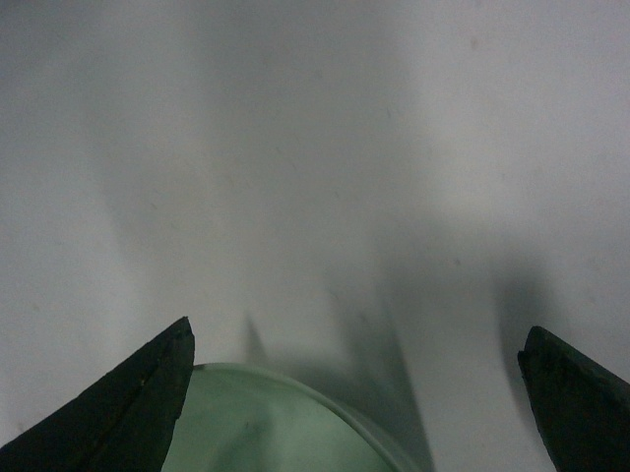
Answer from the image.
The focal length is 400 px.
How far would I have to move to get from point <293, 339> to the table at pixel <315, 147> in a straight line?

about 6.8 centimetres

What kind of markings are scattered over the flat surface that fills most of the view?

Small, faint dark specks

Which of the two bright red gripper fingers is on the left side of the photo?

Neither is red; both are black.

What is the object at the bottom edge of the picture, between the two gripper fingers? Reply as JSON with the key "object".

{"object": "pale green bowl-like dish with a curved rim"}

